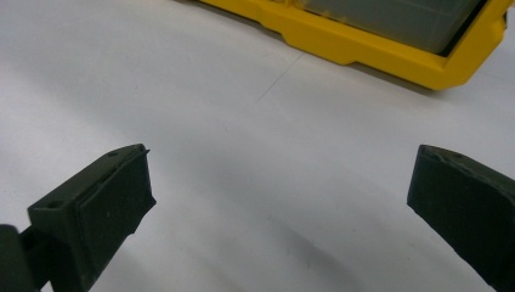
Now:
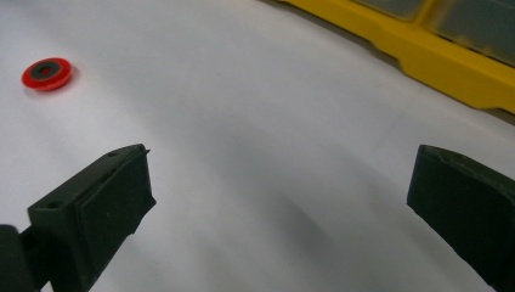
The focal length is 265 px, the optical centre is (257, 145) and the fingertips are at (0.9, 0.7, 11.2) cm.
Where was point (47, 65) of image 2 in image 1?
out of view
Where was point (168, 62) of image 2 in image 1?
[80, 51]
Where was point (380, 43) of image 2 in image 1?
[265, 21]
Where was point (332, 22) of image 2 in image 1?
[228, 10]
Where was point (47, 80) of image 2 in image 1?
out of view
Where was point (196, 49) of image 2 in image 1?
[107, 39]
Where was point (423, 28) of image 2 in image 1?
[293, 6]
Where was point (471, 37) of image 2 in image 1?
[330, 9]
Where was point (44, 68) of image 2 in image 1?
out of view
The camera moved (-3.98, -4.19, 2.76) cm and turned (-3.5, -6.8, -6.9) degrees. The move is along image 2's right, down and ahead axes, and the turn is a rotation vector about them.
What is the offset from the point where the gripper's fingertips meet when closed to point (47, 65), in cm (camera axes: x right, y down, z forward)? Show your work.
Same point in image 1: out of view, so can't triangulate
Depth by eye ~ 17.1 cm
Right of the camera ~ -13.7 cm
Down from the camera ~ -5.2 cm
From the fingertips = (right, down, depth) - fingertips = (-13.7, -5.2, 17.1) - (0.9, 0.7, 11.2) = (-14.6, -5.9, 5.9) cm
Is that point where the fingertips would close? no
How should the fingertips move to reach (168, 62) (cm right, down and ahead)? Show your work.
Same point in image 1: (80, 51)
Lens distortion: small
Without the rotation = (80, 51) rotated by (3.5, 6.8, 6.9) degrees = (131, 21)
Parallax in y = 21 - 62 = -41 px
Pixels from centre = 21 - 145 = -124 px
Depth = (focal length * move down - pixels from centre * move ahead) / parallax = (265 * (-4.19) - (-124) * 2.76) / (-41) = (-1110.35 - (-342.24)) / (-41) = -768.11 / (-41) = 18.7 cm
Right of the camera = (x - centre x) * depth / focal length = (168 - 257) * 18.7 / 265 = -6.3 cm
Down from the camera = (y - centre y) * depth / focal length = (62 - 145) * 18.7 / 265 = -5.9 cm
From the fingertips = (right, down, depth) - fingertips = (-6.3, -5.9, 18.7) - (0.9, 0.7, 11.2) = (-7.2, -6.6, 7.5) cm
Is that point where the fingertips would close? no
